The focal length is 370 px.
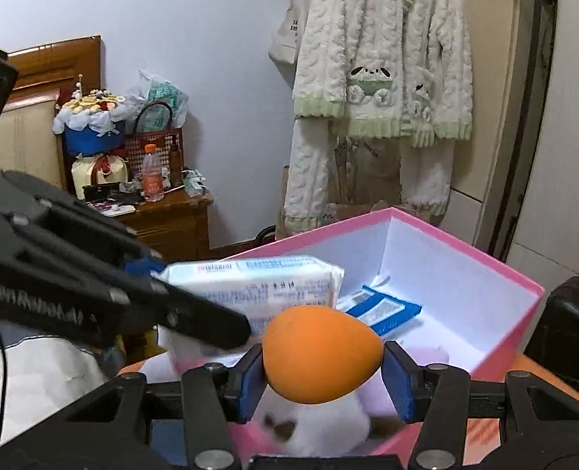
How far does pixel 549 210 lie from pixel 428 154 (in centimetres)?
44.1

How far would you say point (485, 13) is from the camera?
91.4 centimetres

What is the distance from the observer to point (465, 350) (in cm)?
36.5

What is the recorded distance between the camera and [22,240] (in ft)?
0.345

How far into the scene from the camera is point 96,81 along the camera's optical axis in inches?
43.50

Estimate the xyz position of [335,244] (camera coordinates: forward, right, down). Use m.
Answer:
(0.396, 0.048, 0.010)

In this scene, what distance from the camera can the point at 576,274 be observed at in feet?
2.627

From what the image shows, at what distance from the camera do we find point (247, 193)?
162.7 cm

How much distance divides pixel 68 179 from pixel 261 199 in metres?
0.847

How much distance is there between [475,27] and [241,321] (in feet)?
4.023

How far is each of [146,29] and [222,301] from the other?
52.66 inches

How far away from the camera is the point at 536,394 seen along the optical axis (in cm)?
7.2

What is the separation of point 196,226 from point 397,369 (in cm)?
109.8

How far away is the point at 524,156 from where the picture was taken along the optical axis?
0.905 metres

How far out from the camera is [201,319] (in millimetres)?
146

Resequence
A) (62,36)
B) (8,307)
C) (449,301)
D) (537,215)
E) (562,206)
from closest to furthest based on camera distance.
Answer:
1. (8,307)
2. (449,301)
3. (562,206)
4. (537,215)
5. (62,36)

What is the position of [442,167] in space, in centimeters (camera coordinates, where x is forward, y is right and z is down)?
(117.4, 50.6, -23.4)

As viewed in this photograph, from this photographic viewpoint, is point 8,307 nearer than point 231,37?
Yes

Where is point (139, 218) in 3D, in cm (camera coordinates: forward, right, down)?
(105.5, -44.7, -5.5)

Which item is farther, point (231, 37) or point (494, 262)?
point (231, 37)

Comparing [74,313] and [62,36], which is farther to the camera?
[62,36]

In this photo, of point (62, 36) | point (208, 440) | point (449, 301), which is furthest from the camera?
point (62, 36)

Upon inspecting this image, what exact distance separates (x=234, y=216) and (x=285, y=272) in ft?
4.903
